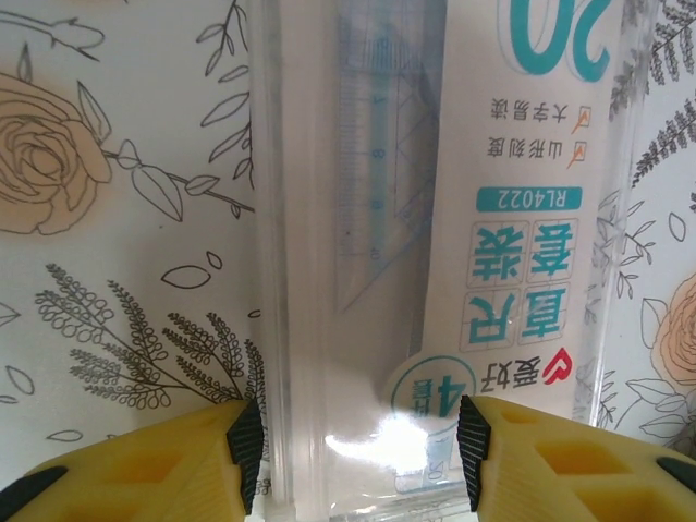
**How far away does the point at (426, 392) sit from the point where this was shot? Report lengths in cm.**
It's roughly 9.9 cm from the lens.

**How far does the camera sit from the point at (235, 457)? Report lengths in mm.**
Depth: 77 mm.

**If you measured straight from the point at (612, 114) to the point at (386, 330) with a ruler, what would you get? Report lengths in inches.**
Around 2.9 in, point to point.

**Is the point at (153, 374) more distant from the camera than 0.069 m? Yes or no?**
Yes.

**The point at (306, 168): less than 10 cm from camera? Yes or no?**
Yes.

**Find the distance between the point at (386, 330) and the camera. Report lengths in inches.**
Around 3.7 in.

